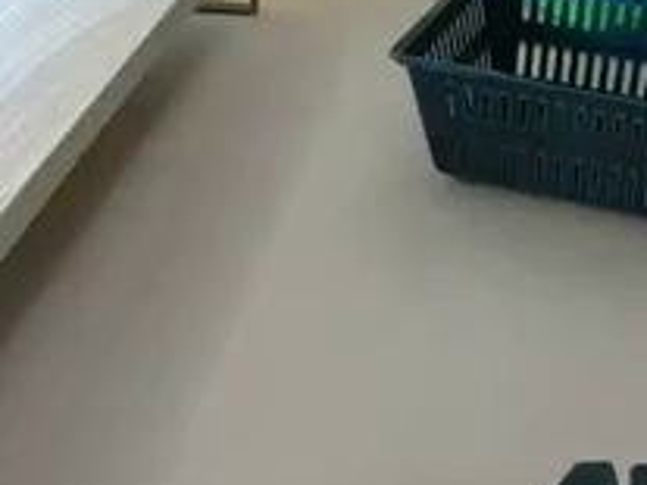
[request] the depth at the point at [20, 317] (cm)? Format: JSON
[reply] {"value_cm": 35.7}
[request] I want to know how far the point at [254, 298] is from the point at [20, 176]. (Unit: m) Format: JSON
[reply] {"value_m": 0.082}
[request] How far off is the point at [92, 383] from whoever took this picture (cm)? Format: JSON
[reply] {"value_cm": 32.8}
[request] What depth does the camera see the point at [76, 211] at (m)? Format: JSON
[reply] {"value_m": 0.408}
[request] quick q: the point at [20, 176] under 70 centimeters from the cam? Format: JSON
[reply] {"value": true}
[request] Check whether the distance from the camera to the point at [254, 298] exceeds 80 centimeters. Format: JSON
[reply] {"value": false}
